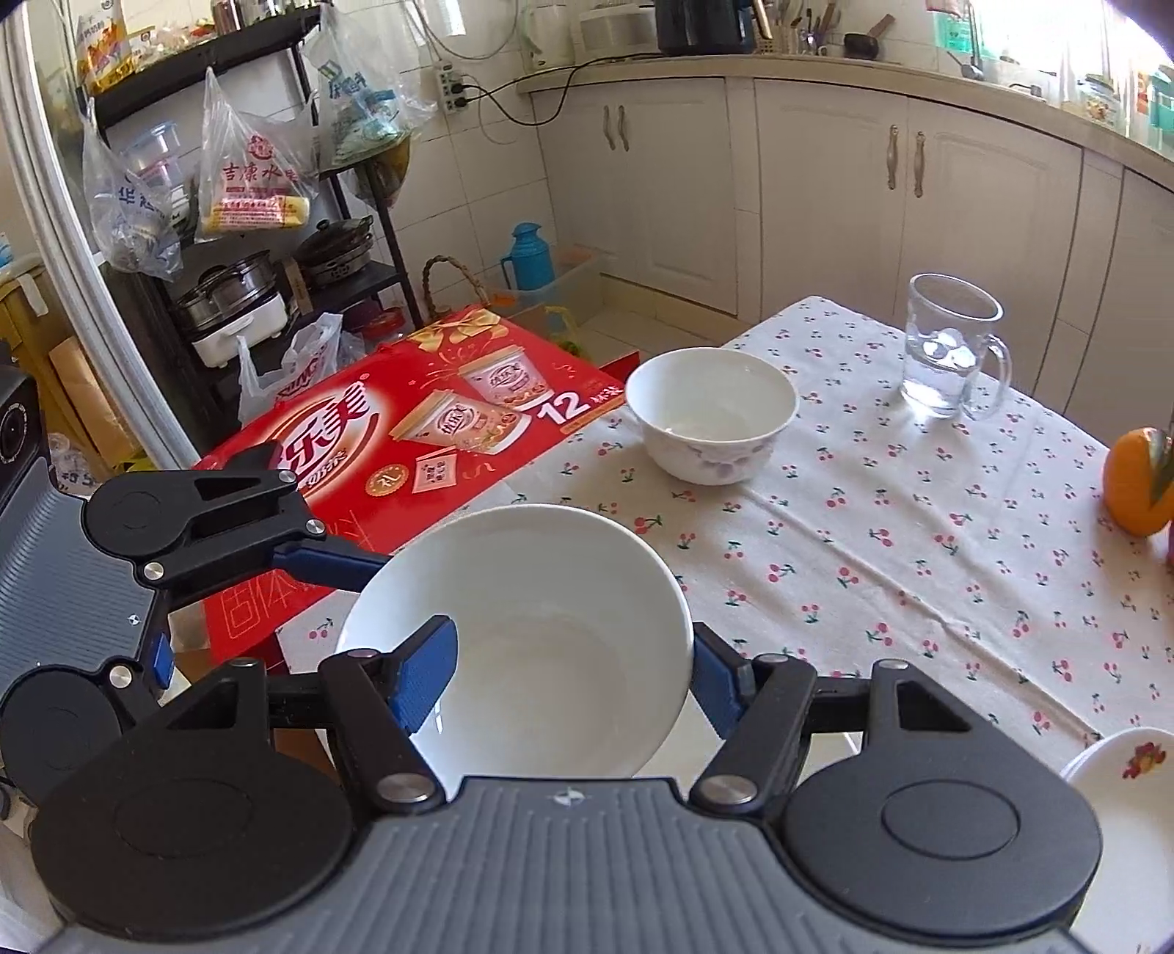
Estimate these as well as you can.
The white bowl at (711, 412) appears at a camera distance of 375 mm.
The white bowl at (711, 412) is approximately 102 mm in width.
